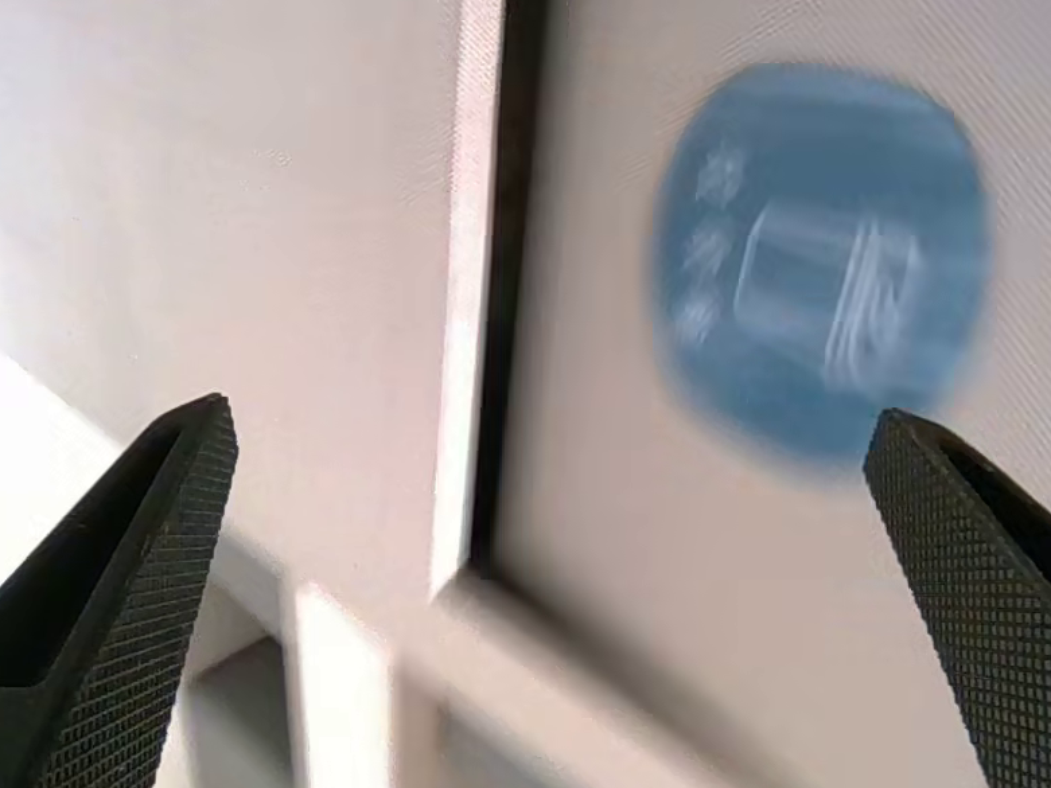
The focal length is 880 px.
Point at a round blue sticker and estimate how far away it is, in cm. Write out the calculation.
Pixel: (824, 214)
Edge pixels: (783, 451), (852, 71)
Span in pixels = √((852 - 783)² + (451 - 71)²) = 386 px
True span ≈ 8.6 cm
Distance from the camera = focal length × true span / span in pixels = 880 × 8.6 / 386 = 19.6 cm
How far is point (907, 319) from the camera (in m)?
0.18
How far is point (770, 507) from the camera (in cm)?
22.5
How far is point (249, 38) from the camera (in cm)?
28.6
